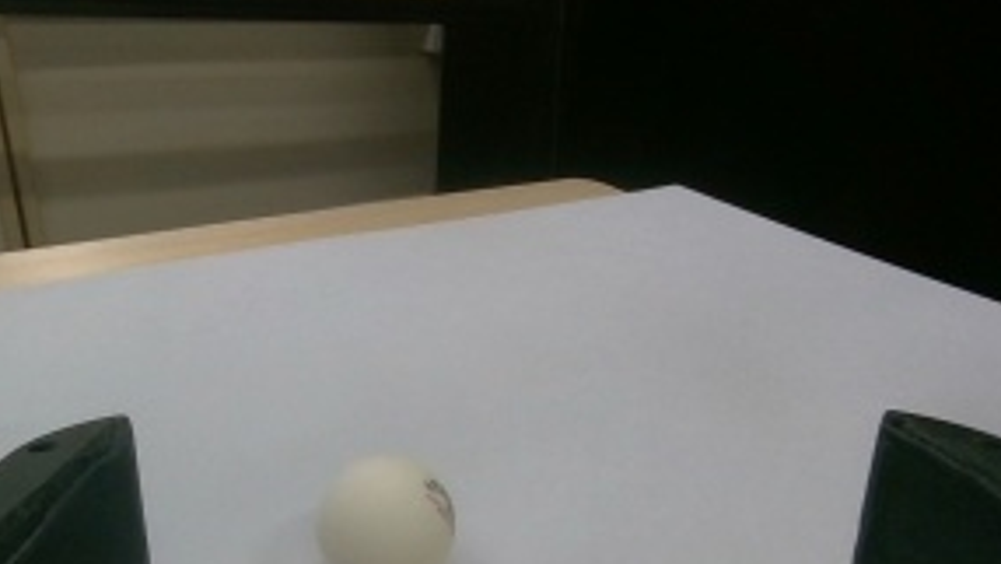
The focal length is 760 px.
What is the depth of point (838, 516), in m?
0.278
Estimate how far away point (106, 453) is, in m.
0.077
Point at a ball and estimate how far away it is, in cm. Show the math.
Location: (383, 523)
Edges: (316, 527), (453, 527)
Apparent size = 453 − 316 = 137 px
True size ≈ 3.8 cm
Depth = focal length × true size ÷ apparent size = 760 × 3.8 ÷ 137 = 21.1 cm
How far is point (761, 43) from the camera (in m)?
1.001
